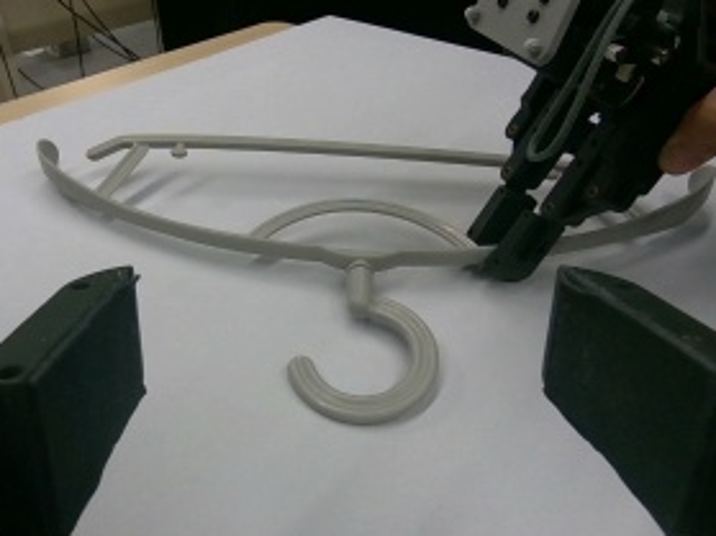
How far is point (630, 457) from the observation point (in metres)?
0.084

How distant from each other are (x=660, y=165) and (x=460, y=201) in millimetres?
132

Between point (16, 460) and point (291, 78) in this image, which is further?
point (291, 78)

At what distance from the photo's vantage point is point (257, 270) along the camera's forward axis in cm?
29.1

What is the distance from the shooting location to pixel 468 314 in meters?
0.277

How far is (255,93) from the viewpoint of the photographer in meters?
0.474

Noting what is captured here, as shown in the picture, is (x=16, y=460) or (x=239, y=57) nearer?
(x=16, y=460)

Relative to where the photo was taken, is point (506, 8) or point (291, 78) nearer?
point (506, 8)

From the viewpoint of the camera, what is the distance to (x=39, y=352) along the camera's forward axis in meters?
0.067

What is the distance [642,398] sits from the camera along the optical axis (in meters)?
0.082

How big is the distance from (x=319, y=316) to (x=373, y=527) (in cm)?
10.3

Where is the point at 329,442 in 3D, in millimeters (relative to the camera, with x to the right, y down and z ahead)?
(-11, 67, 215)

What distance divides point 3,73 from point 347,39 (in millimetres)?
1311

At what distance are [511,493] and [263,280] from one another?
150 mm

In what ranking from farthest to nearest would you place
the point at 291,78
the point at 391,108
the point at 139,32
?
the point at 139,32
the point at 291,78
the point at 391,108

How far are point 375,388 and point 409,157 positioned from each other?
16.6 centimetres

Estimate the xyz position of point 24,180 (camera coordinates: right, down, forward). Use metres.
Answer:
(-0.221, -0.058, 0.345)

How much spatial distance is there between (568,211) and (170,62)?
478 mm

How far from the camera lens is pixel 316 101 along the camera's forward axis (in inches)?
18.39

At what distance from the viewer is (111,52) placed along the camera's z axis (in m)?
1.680

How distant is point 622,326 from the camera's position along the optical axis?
8.5 cm

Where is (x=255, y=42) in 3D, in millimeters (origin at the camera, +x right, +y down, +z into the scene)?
(-111, -243, 585)

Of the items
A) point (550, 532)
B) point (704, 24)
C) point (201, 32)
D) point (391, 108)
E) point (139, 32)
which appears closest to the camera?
point (550, 532)
